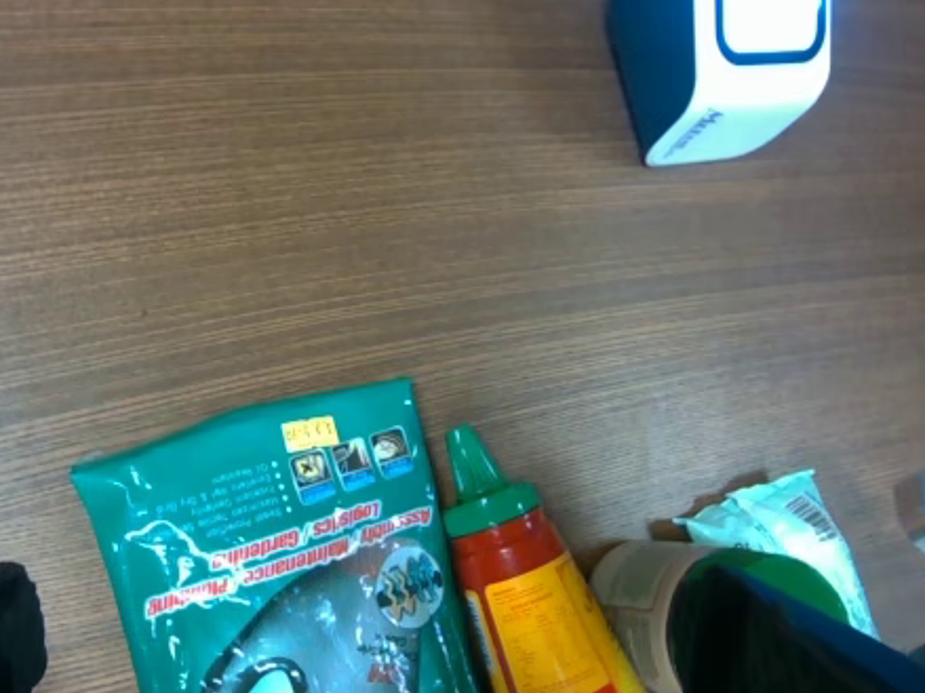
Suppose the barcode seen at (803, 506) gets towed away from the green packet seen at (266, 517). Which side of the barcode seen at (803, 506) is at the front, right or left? Right
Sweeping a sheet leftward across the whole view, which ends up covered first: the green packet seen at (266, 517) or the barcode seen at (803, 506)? The barcode
